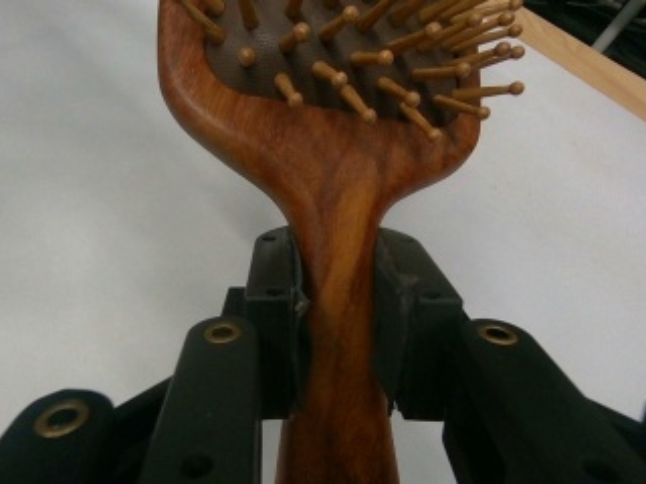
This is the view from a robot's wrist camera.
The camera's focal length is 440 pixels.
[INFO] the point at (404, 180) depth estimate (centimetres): 8.6
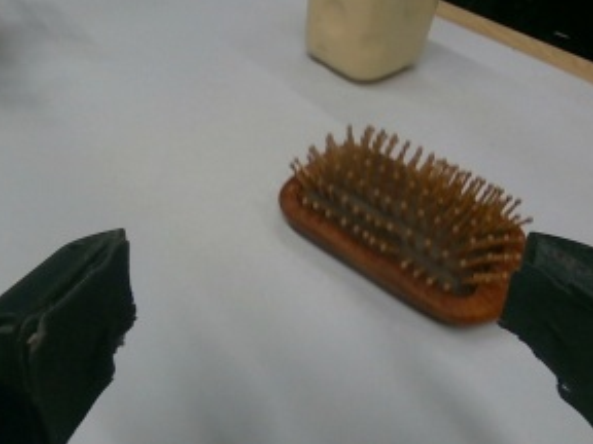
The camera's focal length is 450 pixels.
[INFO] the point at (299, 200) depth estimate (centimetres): 24.4
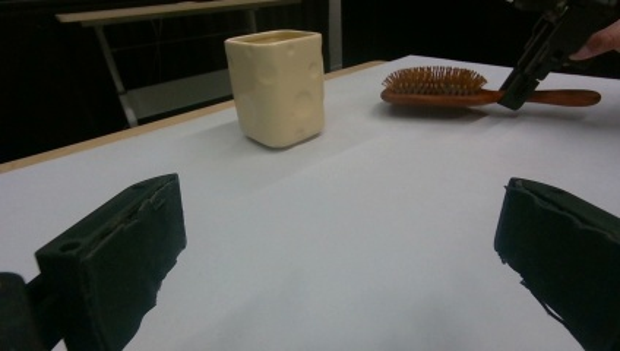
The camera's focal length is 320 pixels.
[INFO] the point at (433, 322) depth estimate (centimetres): 16.7
